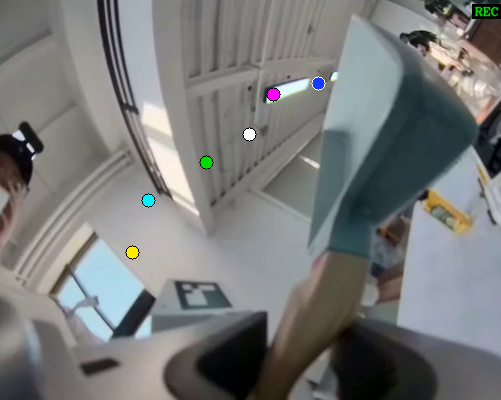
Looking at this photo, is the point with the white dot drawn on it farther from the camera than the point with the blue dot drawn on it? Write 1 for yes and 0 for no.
0
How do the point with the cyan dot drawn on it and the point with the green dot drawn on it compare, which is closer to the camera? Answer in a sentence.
The closer one is the point with the green dot drawn on it.
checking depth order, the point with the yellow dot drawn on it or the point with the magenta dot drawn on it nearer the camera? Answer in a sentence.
Going with the point with the magenta dot drawn on it.
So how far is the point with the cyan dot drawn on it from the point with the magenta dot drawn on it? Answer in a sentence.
I'd say 2.80 metres.
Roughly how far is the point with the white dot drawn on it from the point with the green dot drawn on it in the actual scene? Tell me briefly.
Approximately 0.93 metres.
